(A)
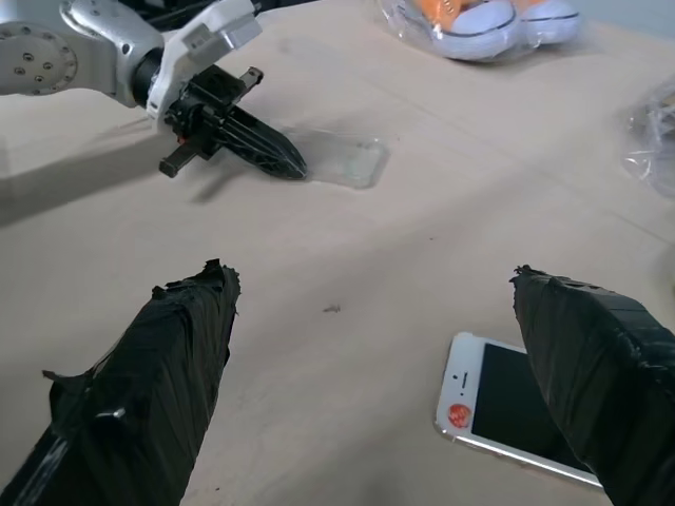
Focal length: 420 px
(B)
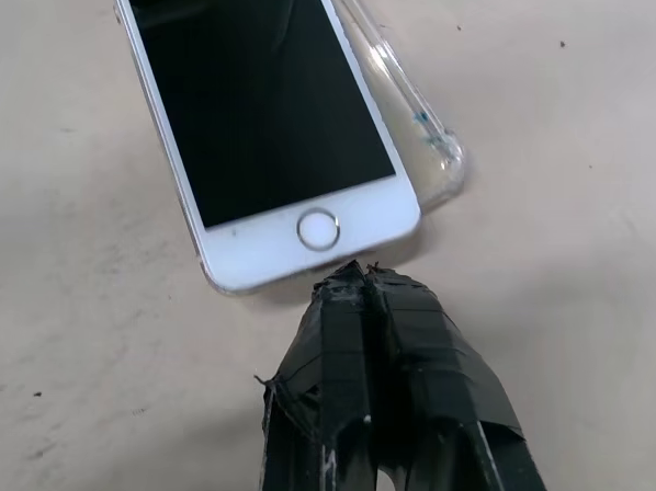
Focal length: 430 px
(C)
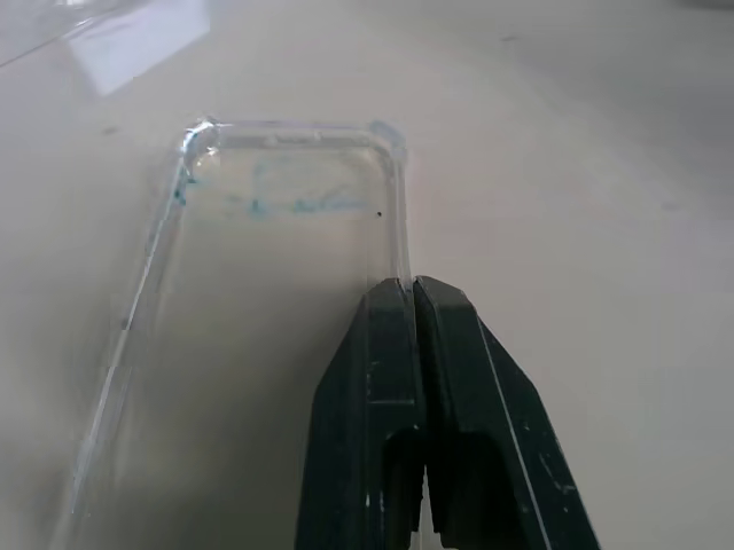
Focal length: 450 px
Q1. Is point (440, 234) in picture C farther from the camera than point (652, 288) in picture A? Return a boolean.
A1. False

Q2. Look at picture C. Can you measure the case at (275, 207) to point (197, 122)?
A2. Approx. 33 mm

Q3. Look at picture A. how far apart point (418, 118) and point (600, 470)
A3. Approx. 359 mm

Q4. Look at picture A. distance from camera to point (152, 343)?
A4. Approx. 65 mm

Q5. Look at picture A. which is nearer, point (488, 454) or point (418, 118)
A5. Point (488, 454)

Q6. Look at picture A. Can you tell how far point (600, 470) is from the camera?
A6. Approx. 67 mm

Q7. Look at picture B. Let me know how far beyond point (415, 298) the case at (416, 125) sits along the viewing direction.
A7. Approx. 55 mm

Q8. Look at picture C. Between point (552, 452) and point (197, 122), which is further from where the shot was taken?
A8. Point (197, 122)

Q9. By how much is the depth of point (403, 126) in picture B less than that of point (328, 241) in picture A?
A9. 134 mm

